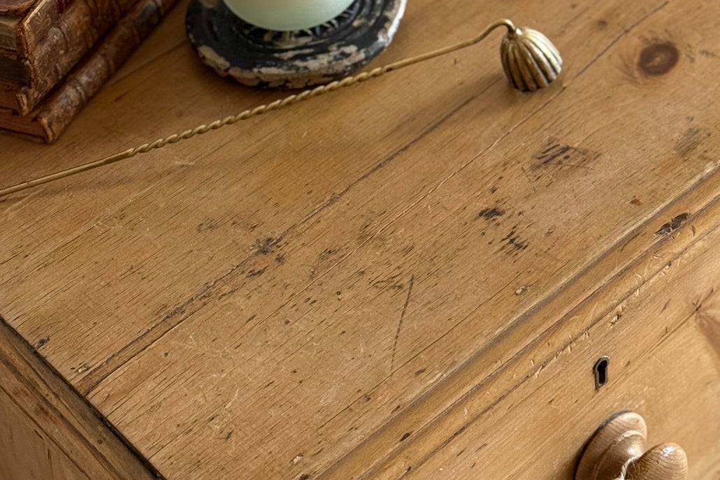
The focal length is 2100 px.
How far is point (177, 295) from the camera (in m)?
0.98
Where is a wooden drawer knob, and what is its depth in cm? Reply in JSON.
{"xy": [630, 474], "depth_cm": 100.3}
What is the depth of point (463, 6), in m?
1.12
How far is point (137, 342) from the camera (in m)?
0.96
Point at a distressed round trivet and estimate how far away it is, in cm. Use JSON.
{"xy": [296, 46], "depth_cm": 109.2}
